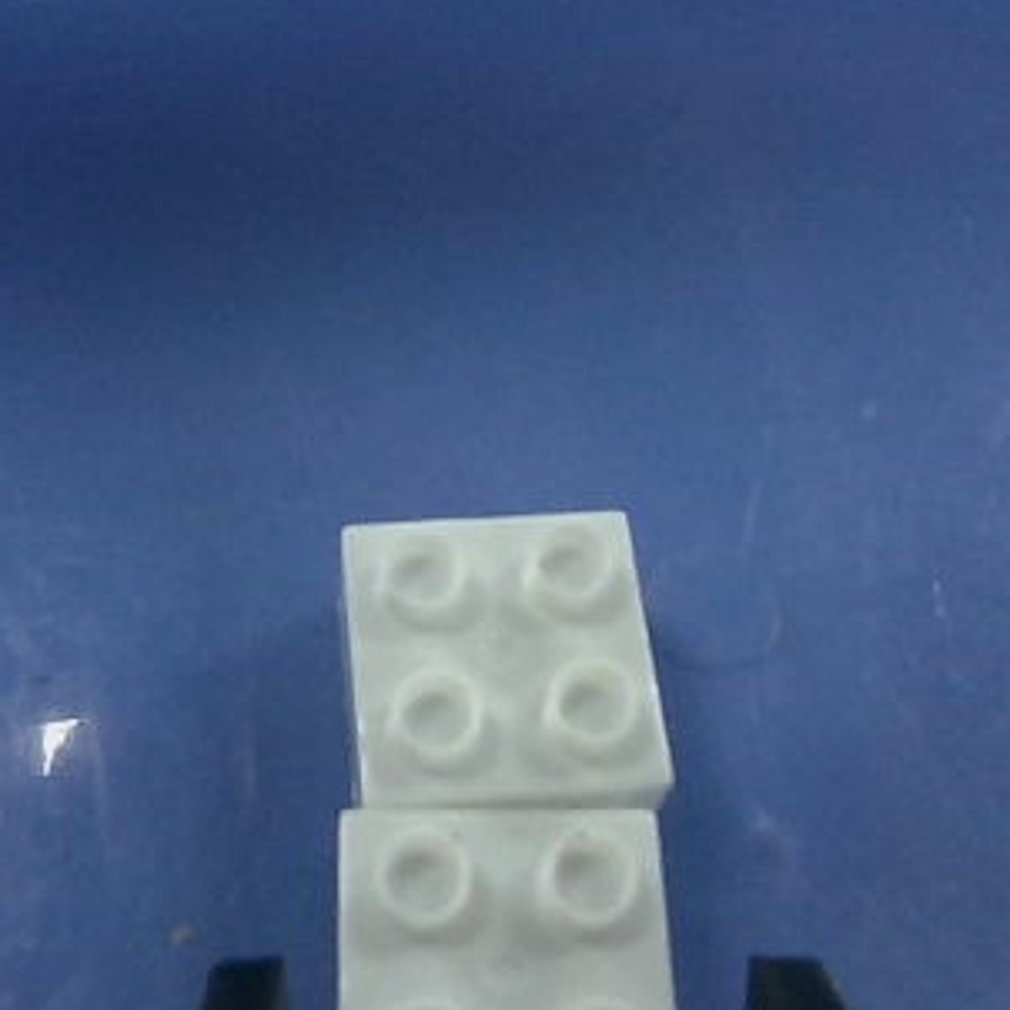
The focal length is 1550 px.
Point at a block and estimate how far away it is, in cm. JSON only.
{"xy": [503, 964], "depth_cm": 14.8}
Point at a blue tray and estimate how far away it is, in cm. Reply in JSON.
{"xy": [867, 138], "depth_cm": 22.8}
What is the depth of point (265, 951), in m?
0.17
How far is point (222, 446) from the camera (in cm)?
19.8
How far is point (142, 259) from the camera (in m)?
0.21
